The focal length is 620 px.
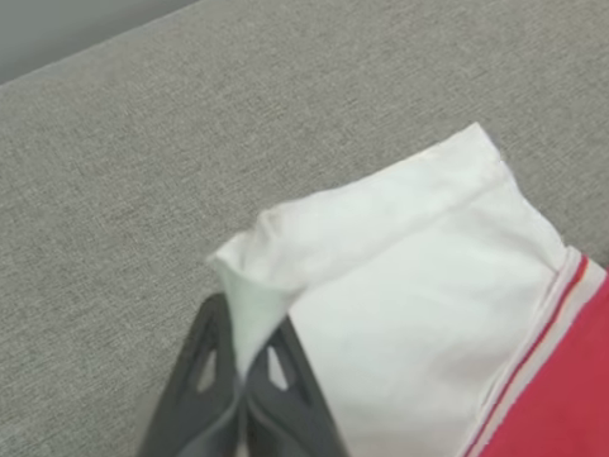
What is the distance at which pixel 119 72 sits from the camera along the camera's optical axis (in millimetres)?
292

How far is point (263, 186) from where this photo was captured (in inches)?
9.99

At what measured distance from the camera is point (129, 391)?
203 millimetres

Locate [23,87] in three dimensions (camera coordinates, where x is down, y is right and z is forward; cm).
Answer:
(-6.9, -13.6, 28.8)

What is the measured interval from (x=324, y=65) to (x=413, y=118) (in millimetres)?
49

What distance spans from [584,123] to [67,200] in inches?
8.94

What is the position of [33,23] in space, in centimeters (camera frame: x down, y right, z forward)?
(-16.7, -21.8, 48.3)

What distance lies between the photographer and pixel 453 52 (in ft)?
1.020

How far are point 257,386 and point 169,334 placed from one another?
0.459 feet

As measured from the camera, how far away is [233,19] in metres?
0.317

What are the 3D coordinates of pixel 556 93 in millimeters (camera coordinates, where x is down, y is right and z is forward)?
(-61, 113, 304)

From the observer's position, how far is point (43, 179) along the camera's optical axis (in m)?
0.245

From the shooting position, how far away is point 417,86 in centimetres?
29.5

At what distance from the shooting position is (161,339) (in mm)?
213

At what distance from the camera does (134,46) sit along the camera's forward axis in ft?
1.015
